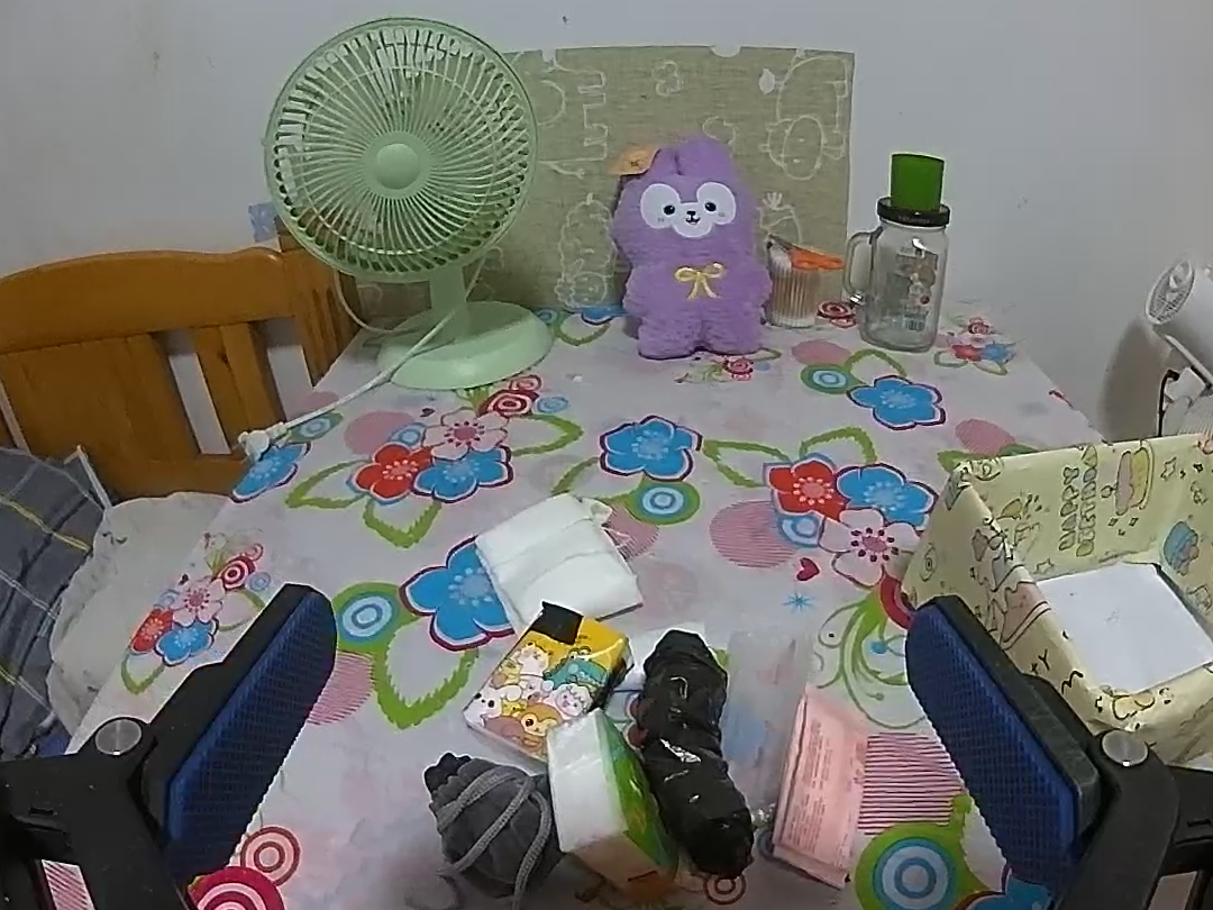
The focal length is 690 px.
Compared with 66 mm, is the purple plush toy narrower?
No
Which way, up or down in the image, would the yellow cartoon tissue pack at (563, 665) have to slide to end up at the headboard at (70, 335)?
up
Tell me the move, in the camera's own directions (left/right, up/down, forward/back), that brings the purple plush toy at (687, 218) to where the yellow cartoon tissue pack at (563, 665) is. Give it in millimetres.
left by 90, then down by 286, then back by 332
In relation to the purple plush toy, is the green fan right or left in the image?
left
